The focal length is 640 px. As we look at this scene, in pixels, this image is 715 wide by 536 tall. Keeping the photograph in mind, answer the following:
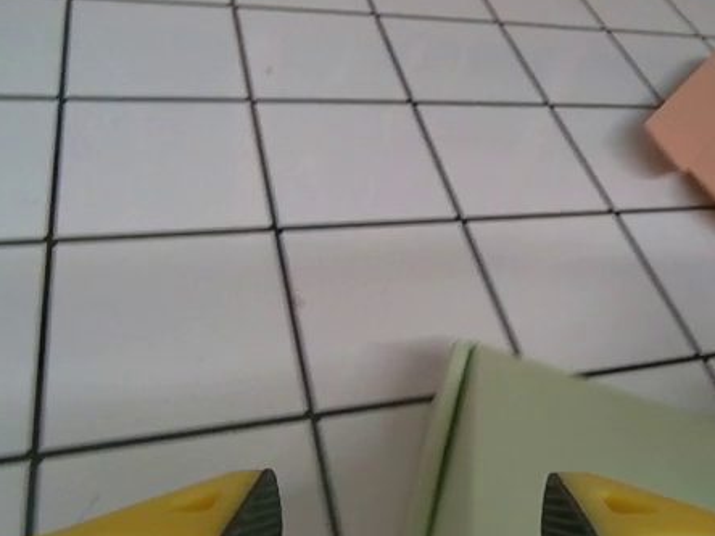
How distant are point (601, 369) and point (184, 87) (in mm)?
273

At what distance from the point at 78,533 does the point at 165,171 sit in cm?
27.5

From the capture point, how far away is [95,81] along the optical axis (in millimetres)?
362

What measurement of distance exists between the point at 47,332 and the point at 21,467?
0.056 metres

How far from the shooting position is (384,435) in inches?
10.13

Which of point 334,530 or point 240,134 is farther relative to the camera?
point 240,134

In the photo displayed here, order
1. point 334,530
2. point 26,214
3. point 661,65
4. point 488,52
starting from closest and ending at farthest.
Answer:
point 334,530 < point 26,214 < point 488,52 < point 661,65

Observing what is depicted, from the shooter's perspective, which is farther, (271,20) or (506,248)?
(271,20)

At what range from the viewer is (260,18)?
0.429m

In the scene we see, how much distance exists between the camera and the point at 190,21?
1.355 feet

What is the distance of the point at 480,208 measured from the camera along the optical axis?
35.0 cm

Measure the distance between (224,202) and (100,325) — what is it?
0.088m

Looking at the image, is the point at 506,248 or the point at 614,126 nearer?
the point at 506,248

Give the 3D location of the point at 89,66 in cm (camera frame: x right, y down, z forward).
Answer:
(-15.0, -11.3, 36.9)

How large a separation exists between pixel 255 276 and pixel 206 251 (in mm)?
26

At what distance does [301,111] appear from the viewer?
37.6 cm

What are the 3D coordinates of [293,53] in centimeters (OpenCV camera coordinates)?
(-4.0, -13.7, 41.1)

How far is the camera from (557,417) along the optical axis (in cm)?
22.4

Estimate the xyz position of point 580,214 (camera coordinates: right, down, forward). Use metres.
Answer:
(0.130, -0.031, 0.362)

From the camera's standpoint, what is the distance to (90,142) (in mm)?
332

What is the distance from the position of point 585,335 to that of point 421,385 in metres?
0.092

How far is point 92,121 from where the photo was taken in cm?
34.1

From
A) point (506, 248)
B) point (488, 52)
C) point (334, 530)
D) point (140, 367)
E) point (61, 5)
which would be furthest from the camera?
point (488, 52)
